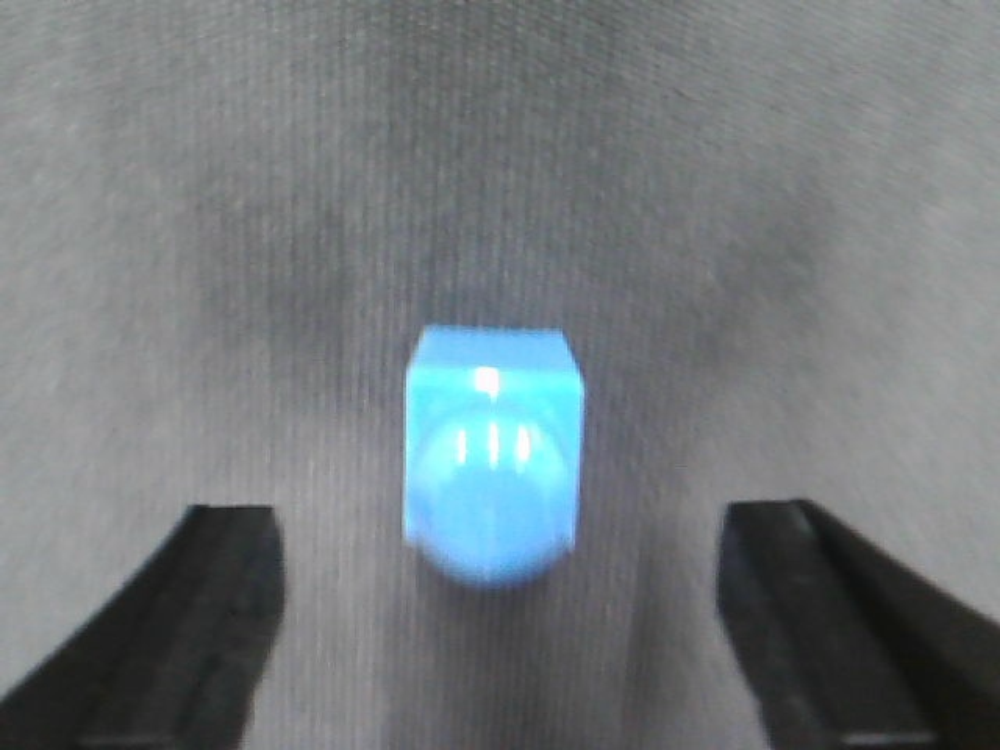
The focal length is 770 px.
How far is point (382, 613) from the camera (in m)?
0.176
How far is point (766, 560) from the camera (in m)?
0.092
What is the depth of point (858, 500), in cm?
17.1
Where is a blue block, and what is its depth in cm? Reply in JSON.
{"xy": [494, 394], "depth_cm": 13.2}
